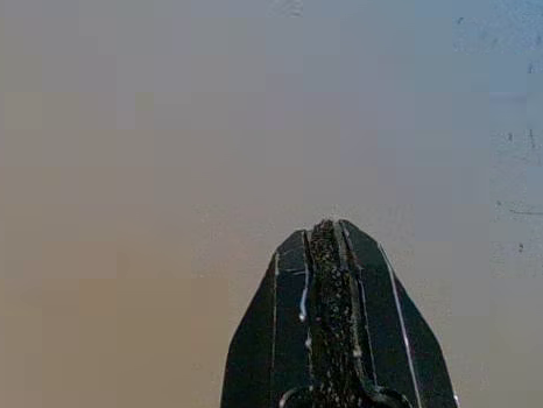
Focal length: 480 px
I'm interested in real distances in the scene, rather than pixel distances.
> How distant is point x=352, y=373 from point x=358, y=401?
About 0.4 centimeters, straight-line.
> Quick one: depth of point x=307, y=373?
About 6.9 centimeters.
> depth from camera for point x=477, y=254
Around 23.3 centimeters.
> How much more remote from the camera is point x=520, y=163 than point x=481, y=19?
Estimated 3.2 centimeters.
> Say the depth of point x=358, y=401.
6.7 centimeters, roughly.
